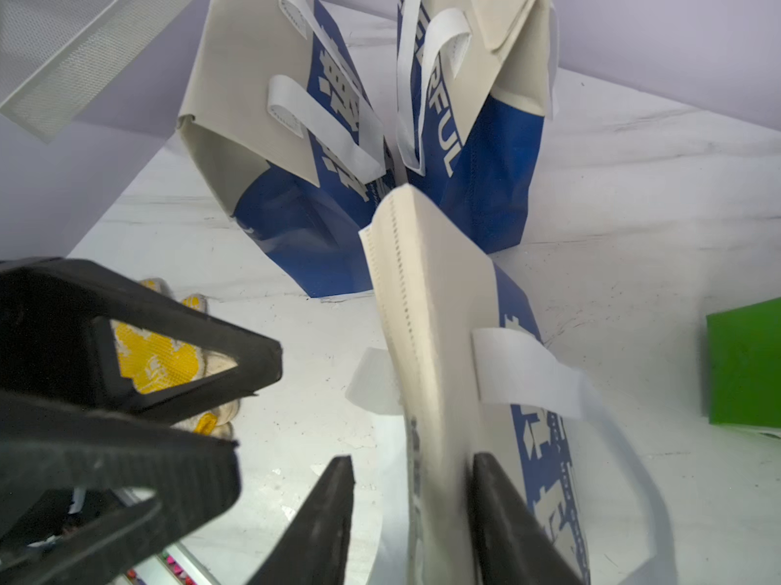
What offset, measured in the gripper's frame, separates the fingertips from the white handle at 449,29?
right by 0.9 inches; up by 5.1 inches; forward by 7.0 inches
